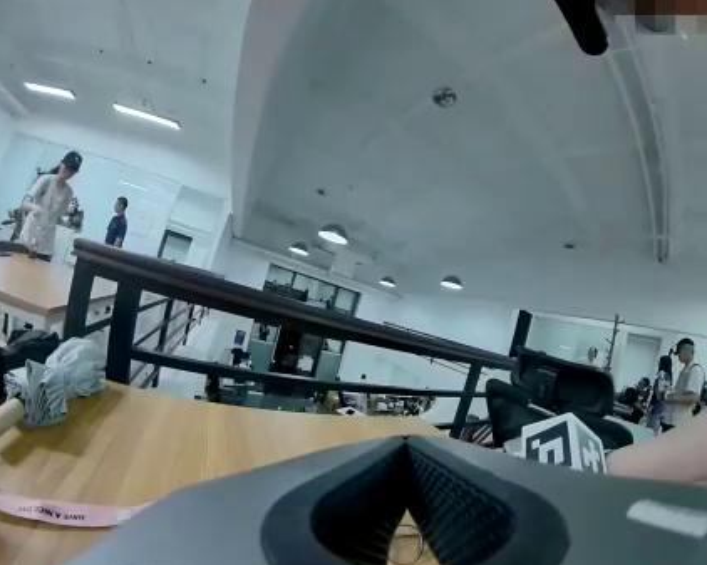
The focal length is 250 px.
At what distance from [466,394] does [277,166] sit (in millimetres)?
5374

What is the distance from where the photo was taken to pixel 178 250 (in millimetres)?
5527

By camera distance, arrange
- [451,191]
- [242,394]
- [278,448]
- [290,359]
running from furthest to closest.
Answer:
[290,359], [242,394], [451,191], [278,448]

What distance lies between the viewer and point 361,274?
22.313 ft

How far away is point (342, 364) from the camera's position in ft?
27.585

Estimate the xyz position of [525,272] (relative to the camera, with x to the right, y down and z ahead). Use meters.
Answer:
(3.835, -0.312, 4.868)

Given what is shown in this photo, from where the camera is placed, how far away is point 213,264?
15.650 ft

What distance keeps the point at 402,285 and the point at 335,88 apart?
497.1 cm

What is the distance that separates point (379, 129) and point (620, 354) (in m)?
6.980

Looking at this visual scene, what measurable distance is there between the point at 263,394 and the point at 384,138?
677.1 centimetres

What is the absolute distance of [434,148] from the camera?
3344mm

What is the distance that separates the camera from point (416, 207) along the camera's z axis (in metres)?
5.080

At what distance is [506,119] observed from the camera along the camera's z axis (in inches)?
92.30

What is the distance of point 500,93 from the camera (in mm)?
2072

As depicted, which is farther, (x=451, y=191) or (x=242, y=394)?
(x=242, y=394)

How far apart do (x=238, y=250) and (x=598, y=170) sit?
7363mm

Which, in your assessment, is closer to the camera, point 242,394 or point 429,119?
point 429,119

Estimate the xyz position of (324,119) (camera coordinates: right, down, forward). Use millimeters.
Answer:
(-503, -2422, 3540)

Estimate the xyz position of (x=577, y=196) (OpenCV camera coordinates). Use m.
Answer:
(3.253, -1.409, 2.814)

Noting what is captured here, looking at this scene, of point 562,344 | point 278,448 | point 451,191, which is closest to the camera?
point 278,448

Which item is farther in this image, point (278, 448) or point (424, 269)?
point (424, 269)

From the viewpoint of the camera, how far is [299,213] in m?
6.966

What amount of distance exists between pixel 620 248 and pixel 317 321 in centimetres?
578.6
